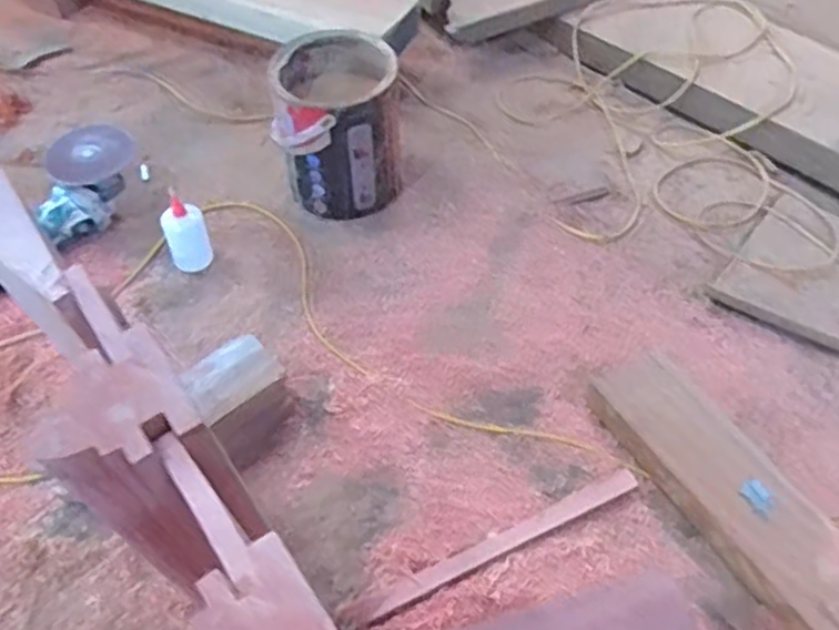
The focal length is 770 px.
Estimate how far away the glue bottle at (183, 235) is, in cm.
106.3
